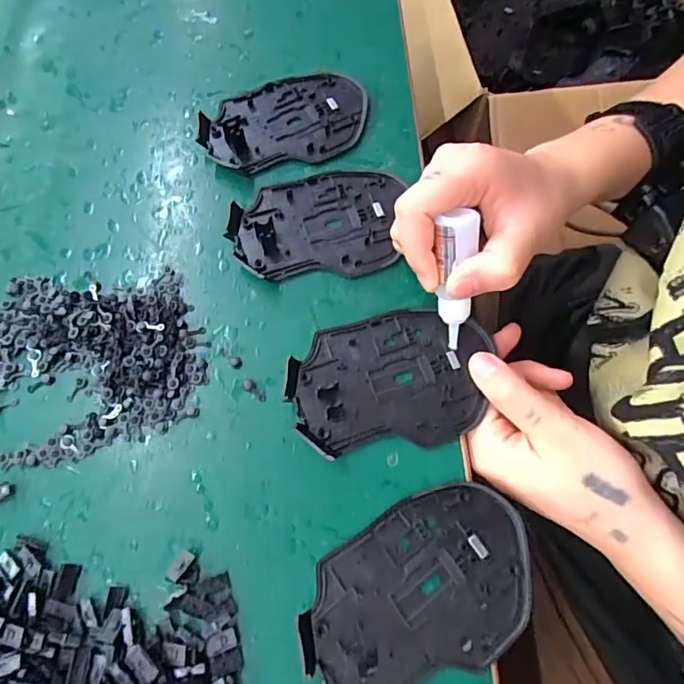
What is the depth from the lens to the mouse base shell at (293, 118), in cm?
34.2
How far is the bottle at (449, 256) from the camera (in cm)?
26.4
